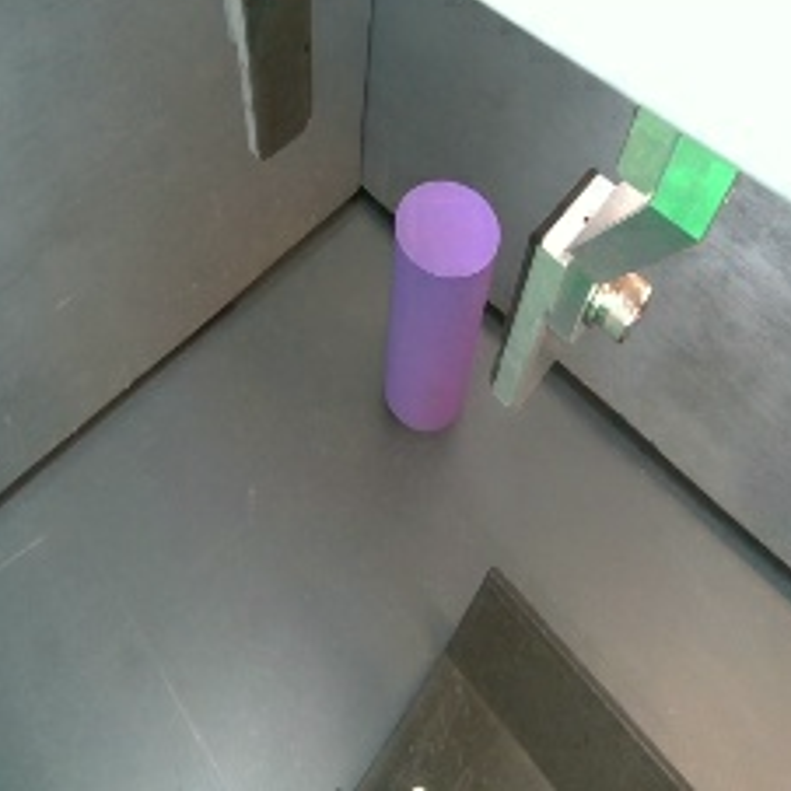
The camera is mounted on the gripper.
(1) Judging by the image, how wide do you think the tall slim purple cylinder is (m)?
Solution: ~0.042 m
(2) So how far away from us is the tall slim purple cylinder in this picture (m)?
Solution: ~0.258 m
